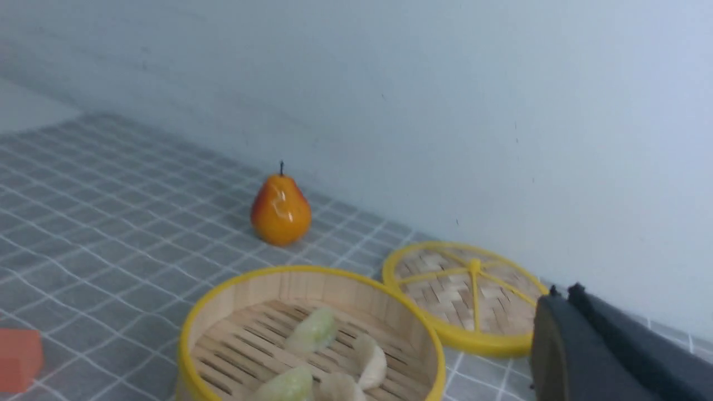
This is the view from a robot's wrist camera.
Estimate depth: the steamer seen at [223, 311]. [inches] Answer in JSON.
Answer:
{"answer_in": 18.7}
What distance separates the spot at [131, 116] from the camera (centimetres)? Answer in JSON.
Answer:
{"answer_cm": 92.9}
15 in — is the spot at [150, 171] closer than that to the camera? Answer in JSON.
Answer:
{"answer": false}
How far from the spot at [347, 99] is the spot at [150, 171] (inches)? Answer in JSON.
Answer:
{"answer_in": 15.1}
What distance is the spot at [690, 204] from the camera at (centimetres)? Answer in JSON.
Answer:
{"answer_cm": 58.8}
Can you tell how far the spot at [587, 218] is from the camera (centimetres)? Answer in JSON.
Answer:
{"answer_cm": 64.2}
